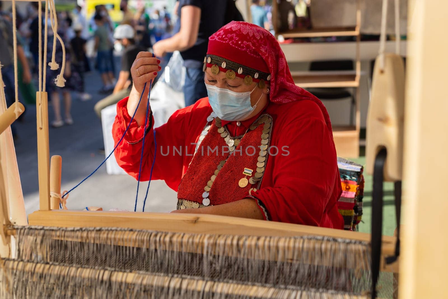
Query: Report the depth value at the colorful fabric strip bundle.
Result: Looks like 2.04m.
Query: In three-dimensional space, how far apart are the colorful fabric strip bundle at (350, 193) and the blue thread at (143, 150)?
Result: About 0.65m apart.
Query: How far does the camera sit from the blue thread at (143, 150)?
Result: The blue thread at (143, 150) sits about 1.85m away.
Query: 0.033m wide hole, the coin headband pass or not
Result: no
